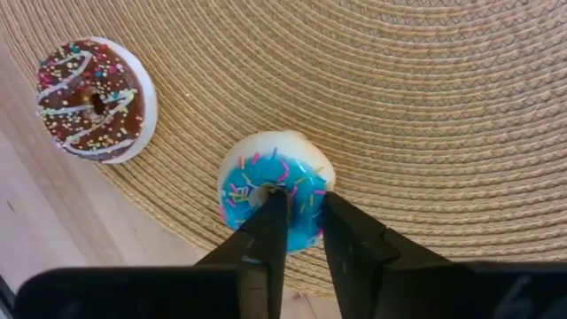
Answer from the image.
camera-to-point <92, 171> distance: 14 cm
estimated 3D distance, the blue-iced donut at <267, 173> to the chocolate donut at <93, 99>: 8 cm
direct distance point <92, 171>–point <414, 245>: 15 cm
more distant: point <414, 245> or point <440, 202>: point <440, 202>
